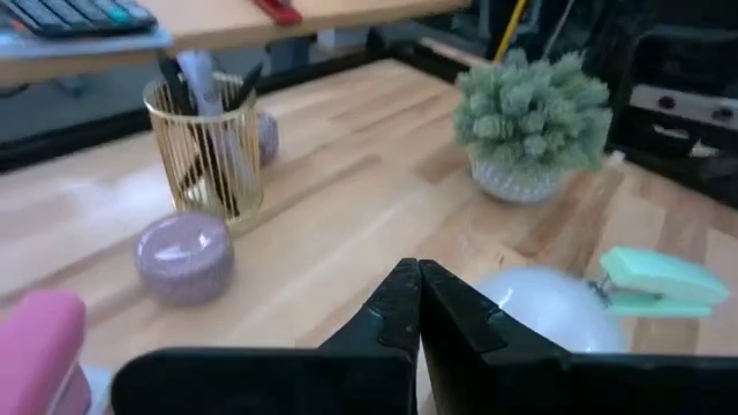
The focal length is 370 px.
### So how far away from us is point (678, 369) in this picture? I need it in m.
0.033 m

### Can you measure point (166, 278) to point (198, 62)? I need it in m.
0.145 m

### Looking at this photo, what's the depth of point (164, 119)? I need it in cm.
24.9 cm

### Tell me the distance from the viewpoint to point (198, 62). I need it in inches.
10.0 in

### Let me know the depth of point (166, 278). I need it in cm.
22.9 cm

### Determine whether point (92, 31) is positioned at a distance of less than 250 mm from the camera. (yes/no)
no

